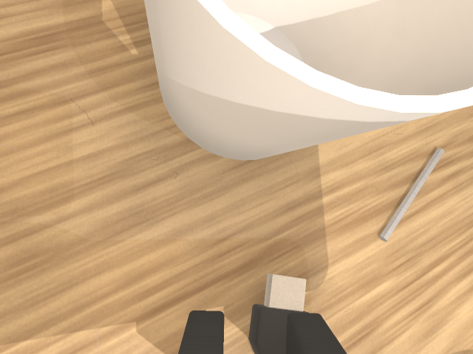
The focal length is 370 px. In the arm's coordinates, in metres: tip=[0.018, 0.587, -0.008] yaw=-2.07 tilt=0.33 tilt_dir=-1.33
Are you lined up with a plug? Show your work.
Plug: pixel (276, 313)
Spot straight below the gripper: (239, 340)
Offset right in the image: about 0.009 m
Offset up in the image: about 0.011 m
Image right, in the arm's axes = (cos(yaw), sin(yaw)) = (cos(-2.07), sin(-2.07)) = (-0.479, -0.878)
Image up, in the arm's axes = (-sin(yaw), cos(yaw)) = (0.878, -0.479)
Move = offset right * image right + offset up * image up = 0.009 * (-0.479, -0.878) + 0.011 * (0.878, -0.479) = (0.005, -0.013) m
Goal = tip + move = (0.018, 0.587) + (0.005, -0.013) = (0.023, 0.574) m
Distance to move = sqrt(0.005^2 + (-0.013)^2) = 0.014 m
Lined up (within 0.02 m)? 0.014 < 0.02, so yes
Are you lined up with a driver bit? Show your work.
Driver bit: pixel (411, 195)
Spot straight below the gripper: (239, 340)
Offset right in the image: about 0.073 m
Offset up in the image: about 0.056 m
Image right, in the arm's axes = (cos(yaw), sin(yaw)) = (cos(-2.07), sin(-2.07)) = (-0.479, -0.878)
Image up, in the arm's axes = (-sin(yaw), cos(yaw)) = (0.878, -0.479)
Move = offset right * image right + offset up * image up = 0.073 * (-0.479, -0.878) + 0.056 * (0.878, -0.479) = (0.014, -0.091) m
Goal = tip + move = (0.018, 0.587) + (0.014, -0.091) = (0.032, 0.496) m
Distance to move = sqrt(0.014^2 + (-0.091)^2) = 0.092 m
Lined up (within 0.02 m)? 0.092 >= 0.02, so no
